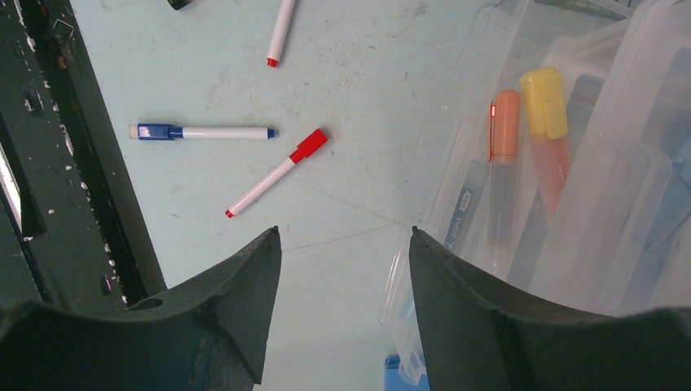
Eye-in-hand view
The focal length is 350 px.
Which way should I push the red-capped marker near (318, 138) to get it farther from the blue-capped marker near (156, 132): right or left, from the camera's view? right
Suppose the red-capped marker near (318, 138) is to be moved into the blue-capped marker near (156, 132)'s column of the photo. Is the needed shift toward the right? no
